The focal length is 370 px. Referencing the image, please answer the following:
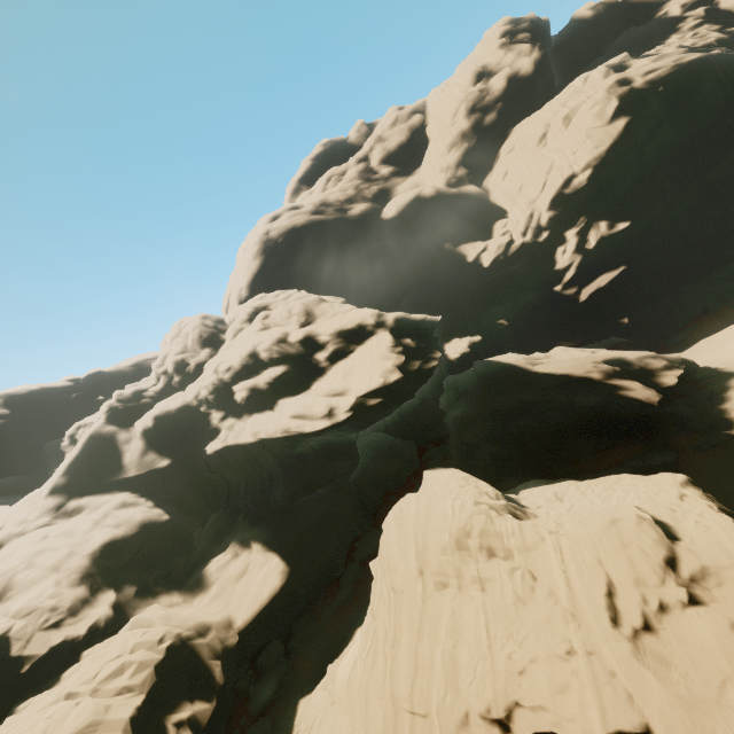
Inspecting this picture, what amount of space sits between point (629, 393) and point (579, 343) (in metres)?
29.5

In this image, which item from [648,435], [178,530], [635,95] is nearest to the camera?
[648,435]

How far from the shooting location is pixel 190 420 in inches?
1395

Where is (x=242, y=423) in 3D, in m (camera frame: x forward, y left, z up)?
(31.41, 10.65, -4.86)

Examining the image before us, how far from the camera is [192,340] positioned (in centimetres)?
4231

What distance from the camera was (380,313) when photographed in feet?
101

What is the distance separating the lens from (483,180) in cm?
7094

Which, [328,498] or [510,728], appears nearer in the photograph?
[510,728]

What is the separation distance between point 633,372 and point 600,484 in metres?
17.9

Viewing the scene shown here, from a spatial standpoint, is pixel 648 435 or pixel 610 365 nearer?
pixel 648 435

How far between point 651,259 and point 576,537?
57805 millimetres

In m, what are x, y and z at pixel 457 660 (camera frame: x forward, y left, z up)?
(10.98, -2.69, -8.76)

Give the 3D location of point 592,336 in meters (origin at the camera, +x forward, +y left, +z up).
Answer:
(53.28, -32.72, 4.41)

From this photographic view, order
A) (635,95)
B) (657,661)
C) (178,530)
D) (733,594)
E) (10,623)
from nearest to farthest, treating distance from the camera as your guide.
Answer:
(657,661) < (733,594) < (10,623) < (178,530) < (635,95)

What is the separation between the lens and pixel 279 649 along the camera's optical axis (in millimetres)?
22156

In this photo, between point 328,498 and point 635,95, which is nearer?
point 328,498

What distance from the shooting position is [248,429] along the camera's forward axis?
1189 inches

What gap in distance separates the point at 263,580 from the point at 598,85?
76.0 m

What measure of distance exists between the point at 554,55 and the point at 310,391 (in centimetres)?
9125

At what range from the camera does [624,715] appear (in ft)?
28.0

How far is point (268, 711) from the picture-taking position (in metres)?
19.2

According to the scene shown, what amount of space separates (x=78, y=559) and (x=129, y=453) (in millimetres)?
11262

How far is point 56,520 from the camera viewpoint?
2914 cm
